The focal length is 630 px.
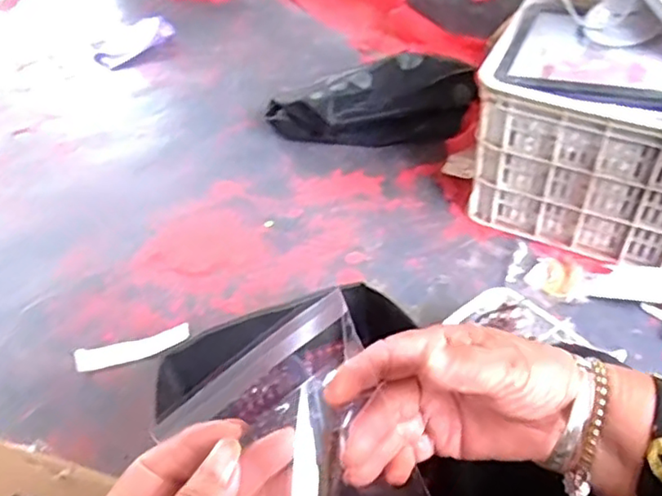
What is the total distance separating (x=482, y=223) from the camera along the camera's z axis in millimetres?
1190

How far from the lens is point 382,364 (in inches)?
12.89

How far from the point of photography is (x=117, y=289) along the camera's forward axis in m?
1.130

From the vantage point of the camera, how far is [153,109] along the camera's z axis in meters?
1.534

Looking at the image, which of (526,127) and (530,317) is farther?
(526,127)

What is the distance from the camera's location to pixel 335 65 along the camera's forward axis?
5.197 ft

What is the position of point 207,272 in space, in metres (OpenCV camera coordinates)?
(-0.224, 0.044, 1.169)

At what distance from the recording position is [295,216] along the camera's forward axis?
126.6cm

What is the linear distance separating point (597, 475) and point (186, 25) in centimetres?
181.3

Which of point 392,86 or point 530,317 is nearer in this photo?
point 530,317

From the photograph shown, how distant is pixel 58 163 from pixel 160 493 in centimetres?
130.0

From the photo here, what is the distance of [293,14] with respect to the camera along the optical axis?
74.67 inches

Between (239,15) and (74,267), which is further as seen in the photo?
(239,15)

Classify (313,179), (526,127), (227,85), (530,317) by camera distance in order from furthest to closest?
(227,85), (313,179), (526,127), (530,317)

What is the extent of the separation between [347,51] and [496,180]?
695 millimetres

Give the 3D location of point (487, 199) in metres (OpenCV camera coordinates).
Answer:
(0.288, -0.089, 1.149)

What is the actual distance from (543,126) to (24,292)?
94.4 centimetres

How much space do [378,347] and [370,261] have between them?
819 millimetres

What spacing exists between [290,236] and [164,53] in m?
0.864

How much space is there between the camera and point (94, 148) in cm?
144.9

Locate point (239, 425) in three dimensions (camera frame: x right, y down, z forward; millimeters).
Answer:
(-40, 77, 279)

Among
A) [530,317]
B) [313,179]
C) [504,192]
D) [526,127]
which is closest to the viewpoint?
[530,317]

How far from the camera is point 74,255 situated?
1228 millimetres
